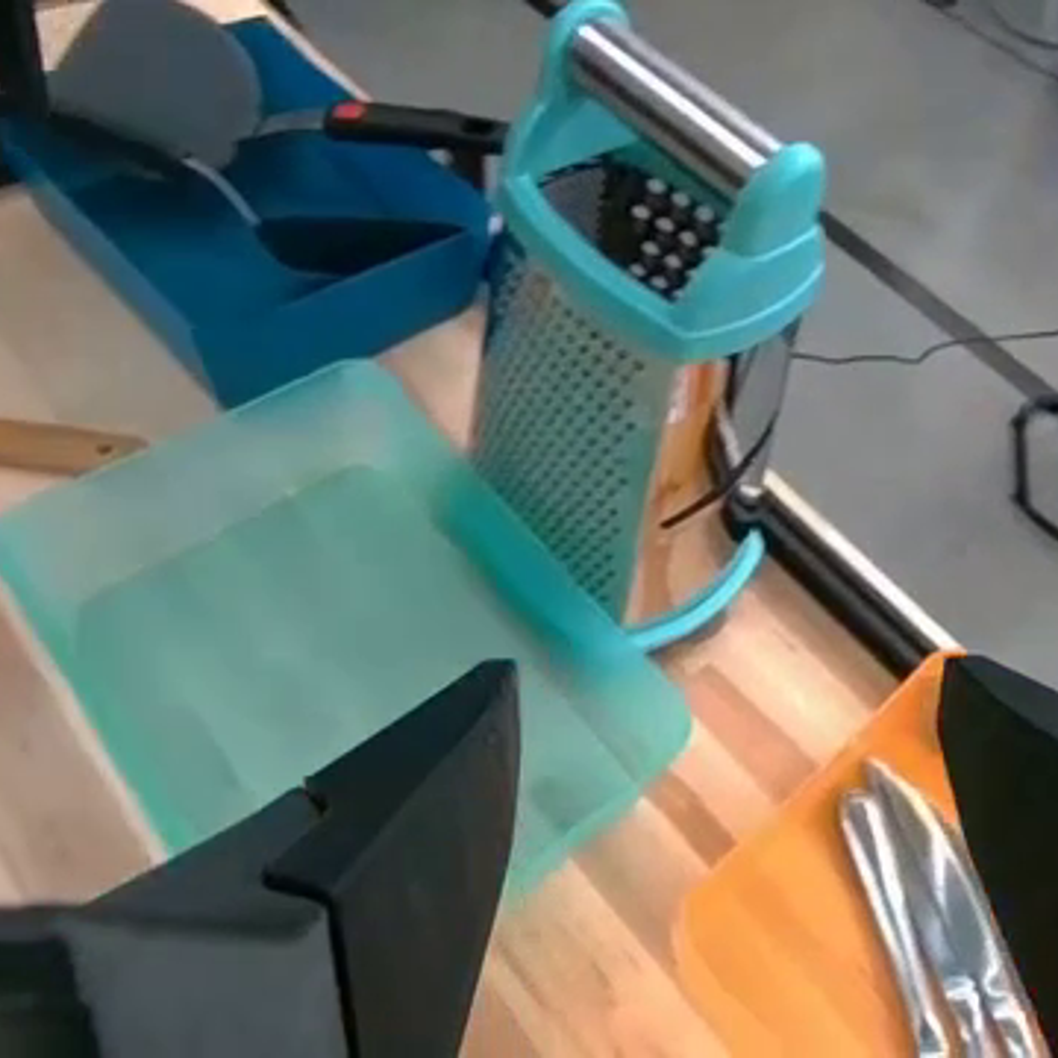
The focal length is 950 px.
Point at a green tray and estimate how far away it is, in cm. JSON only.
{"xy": [274, 574], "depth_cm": 46.8}
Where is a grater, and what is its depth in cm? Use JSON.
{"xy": [615, 307], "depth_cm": 32.6}
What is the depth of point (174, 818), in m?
0.393
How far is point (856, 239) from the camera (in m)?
2.157
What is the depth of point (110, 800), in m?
0.394
